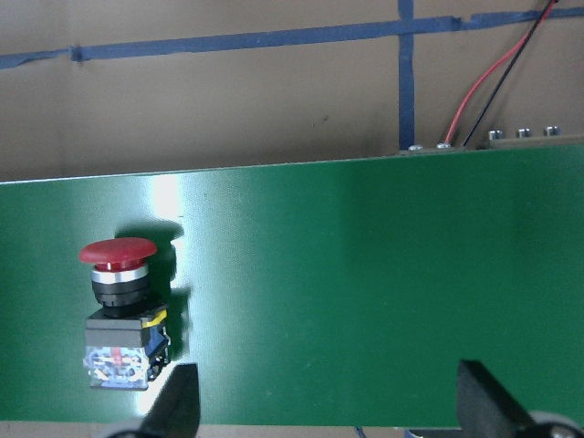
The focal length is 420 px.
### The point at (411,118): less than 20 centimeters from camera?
No

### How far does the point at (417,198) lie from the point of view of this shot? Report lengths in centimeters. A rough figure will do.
Roughly 23 centimeters

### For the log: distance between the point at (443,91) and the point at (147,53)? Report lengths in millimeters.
Roughly 211 millimeters

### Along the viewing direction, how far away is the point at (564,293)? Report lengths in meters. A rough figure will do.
Roughly 0.22 meters

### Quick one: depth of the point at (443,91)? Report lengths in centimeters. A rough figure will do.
Roughly 29 centimeters

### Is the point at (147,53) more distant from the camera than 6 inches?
Yes

